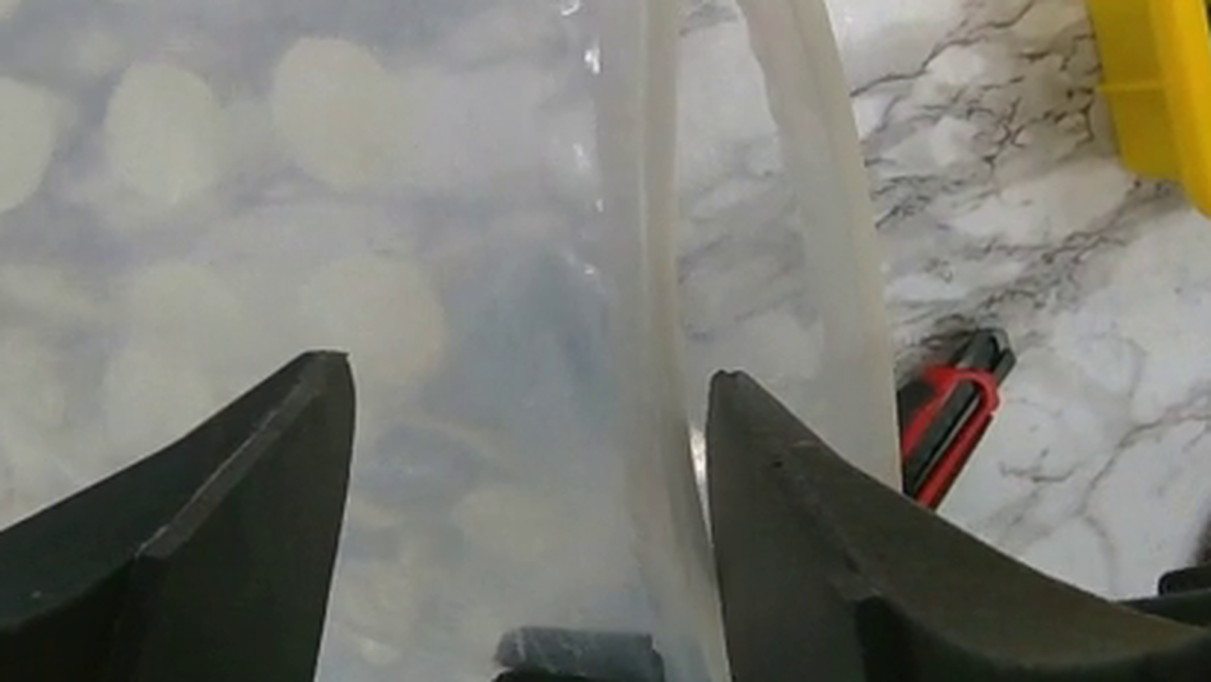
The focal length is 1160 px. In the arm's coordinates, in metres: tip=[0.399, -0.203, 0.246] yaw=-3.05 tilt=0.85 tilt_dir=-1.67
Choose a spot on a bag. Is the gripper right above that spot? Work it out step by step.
Bag: at (54, 142)
Going straight down, the gripper lands at: (405, 278)
Error right in the image ≈ -0.104 m
Error up in the image ≈ 0.042 m
Image right, in the arm's axes = (cos(yaw), sin(yaw)) = (cos(-3.05), sin(-3.05)) = (-0.996, -0.091)
Image up, in the arm's axes = (-sin(yaw), cos(yaw)) = (0.091, -0.996)
Move = error right · image right + error up · image up = -0.104 · (-0.996, -0.091) + 0.042 · (0.091, -0.996) = (0.107, -0.032) m
Goal = tip + move = (0.399, -0.203) + (0.107, -0.032) = (0.506, -0.235) m
Length of the move = √(0.107² + (-0.032)²) = 0.112 m
Lined up (within 0.02 m)? 0.112 ≥ 0.02, so no
